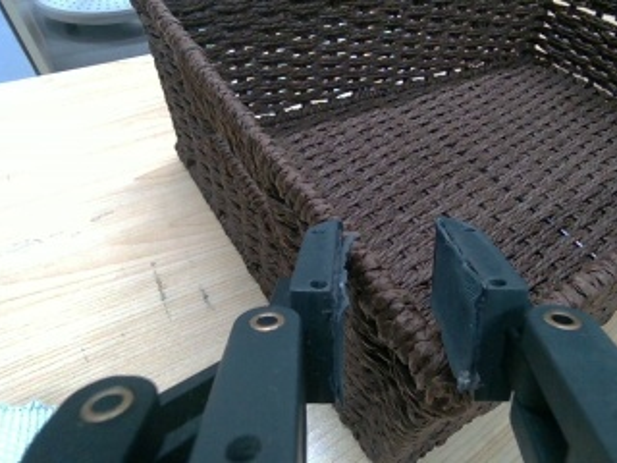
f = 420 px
Q: How much further away from here is the surface at (317,76) than the surface at (155,328)? I need it in centimeters. Reply in plain English.
A: 8.7 cm.
Q: How much further away from here is the surface at (134,47) than the surface at (321,421)? I need it in centimeters. Reply in plain English.
A: 144.5 cm.
Q: How much further away from here is the surface at (527,33) than the surface at (145,346)? I need it in centimeters. Reply in plain English.
A: 16.3 cm.
Q: Estimate the camera's range to the surface at (508,408). I need it in centimeters. Reply in plain English.
A: 19.6 cm or so.
